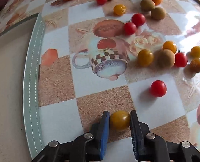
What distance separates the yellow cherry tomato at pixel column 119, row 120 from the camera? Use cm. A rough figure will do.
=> 11
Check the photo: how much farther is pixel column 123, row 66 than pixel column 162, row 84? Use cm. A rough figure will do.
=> 3
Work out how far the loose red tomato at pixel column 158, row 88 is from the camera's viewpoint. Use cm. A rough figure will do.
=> 12
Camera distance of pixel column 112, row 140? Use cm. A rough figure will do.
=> 12
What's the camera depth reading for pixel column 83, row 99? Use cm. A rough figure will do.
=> 14
